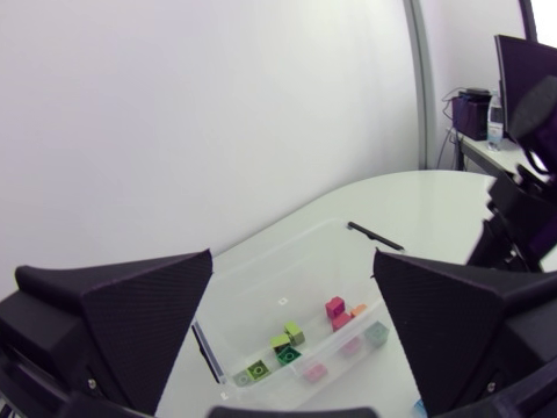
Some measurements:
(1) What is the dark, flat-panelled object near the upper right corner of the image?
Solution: It appears to be a monitor.
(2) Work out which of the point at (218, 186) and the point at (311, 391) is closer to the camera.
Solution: Looks like the point at (311, 391).
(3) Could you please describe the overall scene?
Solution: The view looks past two dark gripper fingers towards a pale table, on which a translucent bin holds several colourful blocks. A plain white surface rises behind the table. At the right are dark mechanical parts, with a monitor and a bottle on another surface beyond them.
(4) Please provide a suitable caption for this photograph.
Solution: A robotic gripper is positioned above a table holding toy blocks in a clear plastic bin.
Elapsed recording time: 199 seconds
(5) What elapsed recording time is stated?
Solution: The stated elapsed recording time is 199 seconds.
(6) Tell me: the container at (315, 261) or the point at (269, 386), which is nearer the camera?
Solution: The point at (269, 386) is nearer the lens.
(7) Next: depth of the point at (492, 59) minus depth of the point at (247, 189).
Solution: About 0.353 m further away.
